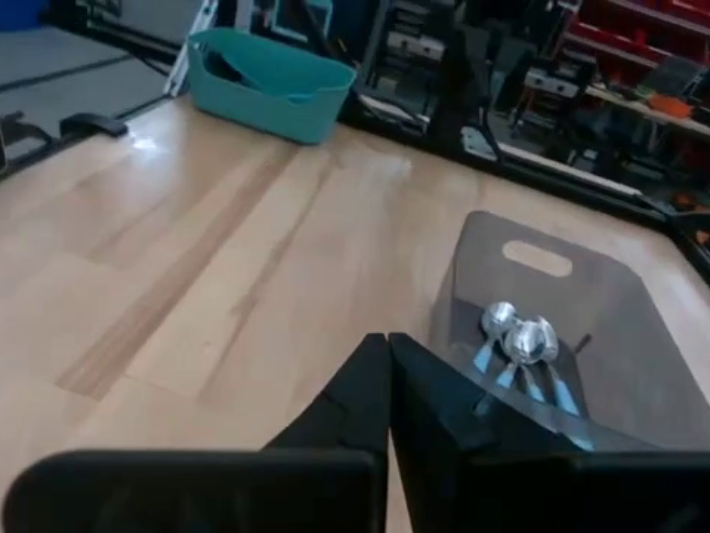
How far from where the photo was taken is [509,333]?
375mm

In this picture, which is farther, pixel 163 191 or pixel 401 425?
pixel 163 191

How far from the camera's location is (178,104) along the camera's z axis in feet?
1.93

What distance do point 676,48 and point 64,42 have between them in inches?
158.89

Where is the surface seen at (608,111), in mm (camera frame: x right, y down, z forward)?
(1634, -998, 3145)

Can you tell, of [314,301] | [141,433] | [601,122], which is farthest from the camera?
[601,122]

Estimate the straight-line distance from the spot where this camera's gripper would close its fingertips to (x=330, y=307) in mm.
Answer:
254

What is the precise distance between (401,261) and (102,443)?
0.29 m

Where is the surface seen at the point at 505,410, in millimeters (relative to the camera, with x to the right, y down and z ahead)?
(21, 21, 70)

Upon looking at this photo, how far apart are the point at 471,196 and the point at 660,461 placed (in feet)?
1.98

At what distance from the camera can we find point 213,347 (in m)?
0.30

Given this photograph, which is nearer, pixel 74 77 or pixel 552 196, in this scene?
pixel 552 196

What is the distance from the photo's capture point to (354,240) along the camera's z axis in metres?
0.45

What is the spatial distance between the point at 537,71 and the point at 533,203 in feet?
0.88

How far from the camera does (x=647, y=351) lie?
317mm

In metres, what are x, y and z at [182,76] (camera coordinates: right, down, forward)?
(-0.226, -0.249, 0.620)

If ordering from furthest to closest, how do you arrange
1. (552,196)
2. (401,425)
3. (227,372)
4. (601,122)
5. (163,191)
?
(601,122)
(552,196)
(163,191)
(227,372)
(401,425)

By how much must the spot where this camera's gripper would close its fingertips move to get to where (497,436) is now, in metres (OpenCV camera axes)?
(0.012, 0.003, -0.047)

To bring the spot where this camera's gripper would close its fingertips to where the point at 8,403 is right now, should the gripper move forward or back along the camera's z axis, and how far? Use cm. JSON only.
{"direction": "forward", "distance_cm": 11.9}

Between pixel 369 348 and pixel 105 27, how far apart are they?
799 millimetres

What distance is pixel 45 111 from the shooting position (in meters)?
2.19

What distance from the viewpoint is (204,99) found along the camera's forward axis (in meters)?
0.58

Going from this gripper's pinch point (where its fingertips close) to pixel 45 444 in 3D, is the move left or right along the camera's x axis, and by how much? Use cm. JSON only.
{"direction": "left", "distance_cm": 15.2}

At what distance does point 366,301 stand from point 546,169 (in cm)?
49.3

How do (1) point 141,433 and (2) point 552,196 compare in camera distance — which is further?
(2) point 552,196

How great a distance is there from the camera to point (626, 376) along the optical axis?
0.33 metres

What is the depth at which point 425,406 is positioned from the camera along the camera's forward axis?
0.243 ft
